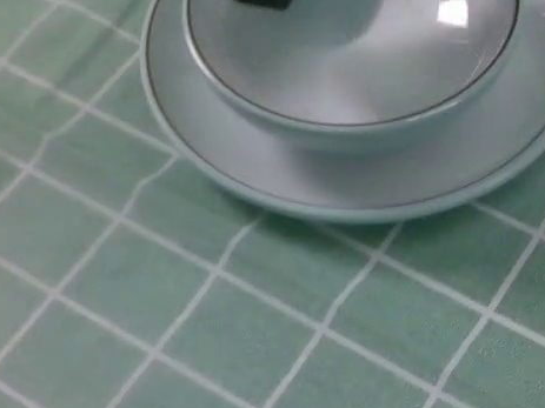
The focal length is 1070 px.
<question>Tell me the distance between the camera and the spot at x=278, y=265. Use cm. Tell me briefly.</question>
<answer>Depth: 40.5 centimeters.</answer>
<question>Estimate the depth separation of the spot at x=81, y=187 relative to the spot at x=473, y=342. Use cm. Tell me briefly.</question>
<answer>Looks like 6.1 centimeters.</answer>
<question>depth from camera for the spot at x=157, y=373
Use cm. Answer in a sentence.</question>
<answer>Its depth is about 38.6 centimeters.</answer>
